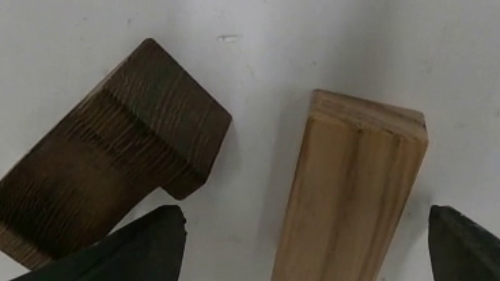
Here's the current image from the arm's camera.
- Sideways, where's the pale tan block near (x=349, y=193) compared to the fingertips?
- 1.3 cm to the right
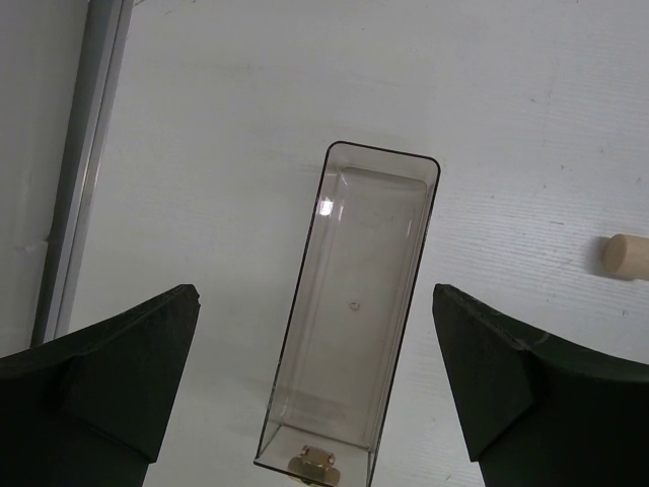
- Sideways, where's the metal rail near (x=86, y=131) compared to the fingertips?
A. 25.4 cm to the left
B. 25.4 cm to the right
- A.
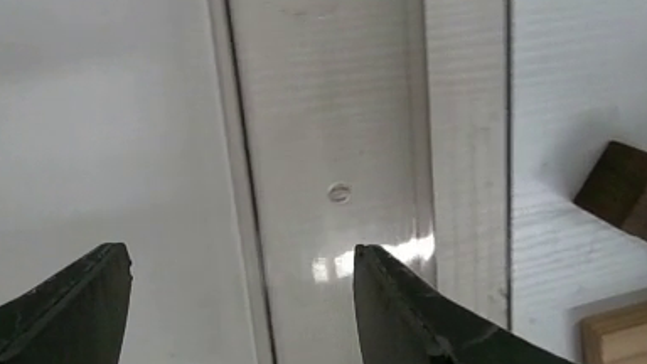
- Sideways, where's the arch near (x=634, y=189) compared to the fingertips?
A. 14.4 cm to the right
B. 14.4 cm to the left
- A.
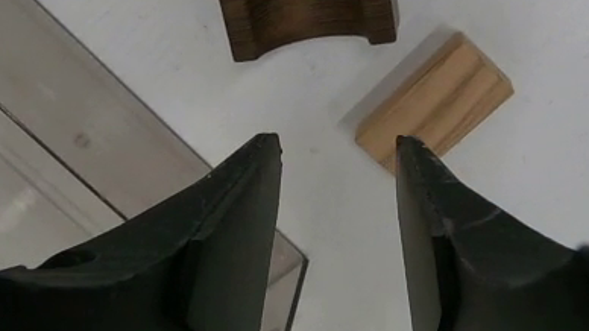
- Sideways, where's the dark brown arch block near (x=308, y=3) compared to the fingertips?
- 1.1 cm to the left
